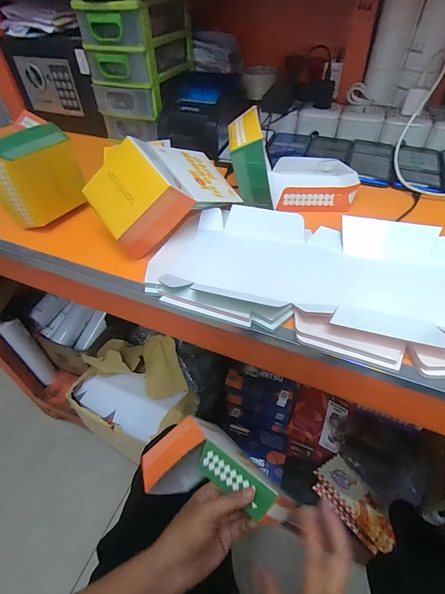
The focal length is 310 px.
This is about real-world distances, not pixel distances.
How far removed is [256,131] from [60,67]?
0.532 meters

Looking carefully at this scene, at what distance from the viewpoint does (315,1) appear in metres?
0.670

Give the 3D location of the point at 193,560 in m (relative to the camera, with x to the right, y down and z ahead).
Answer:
(-0.029, 0.258, 0.298)

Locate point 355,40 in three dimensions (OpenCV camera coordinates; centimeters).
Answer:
(25.9, -49.7, 63.0)

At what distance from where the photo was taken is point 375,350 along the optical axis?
0.293m

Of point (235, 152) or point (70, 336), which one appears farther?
point (70, 336)

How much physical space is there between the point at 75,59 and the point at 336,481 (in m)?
1.101

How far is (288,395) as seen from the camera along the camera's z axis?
793 mm

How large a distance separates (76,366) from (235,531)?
963mm

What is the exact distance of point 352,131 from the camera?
645mm

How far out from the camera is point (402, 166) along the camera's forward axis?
1.779ft

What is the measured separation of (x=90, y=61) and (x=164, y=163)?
395mm

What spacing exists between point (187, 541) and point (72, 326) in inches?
33.50

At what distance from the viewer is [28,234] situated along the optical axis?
17.78 inches

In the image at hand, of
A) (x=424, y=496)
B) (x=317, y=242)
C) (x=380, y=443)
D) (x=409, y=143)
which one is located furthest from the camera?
(x=380, y=443)

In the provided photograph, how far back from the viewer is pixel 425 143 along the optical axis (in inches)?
24.06

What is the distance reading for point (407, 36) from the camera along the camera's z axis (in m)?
0.605

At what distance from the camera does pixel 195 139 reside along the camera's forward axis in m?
0.619

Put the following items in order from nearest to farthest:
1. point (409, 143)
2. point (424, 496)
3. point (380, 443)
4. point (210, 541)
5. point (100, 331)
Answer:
1. point (210, 541)
2. point (409, 143)
3. point (424, 496)
4. point (380, 443)
5. point (100, 331)

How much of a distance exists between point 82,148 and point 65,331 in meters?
0.702

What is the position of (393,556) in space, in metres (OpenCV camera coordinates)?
(0.259, 0.393, 0.465)

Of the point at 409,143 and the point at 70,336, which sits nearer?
the point at 409,143

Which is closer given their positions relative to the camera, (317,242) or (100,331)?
(317,242)
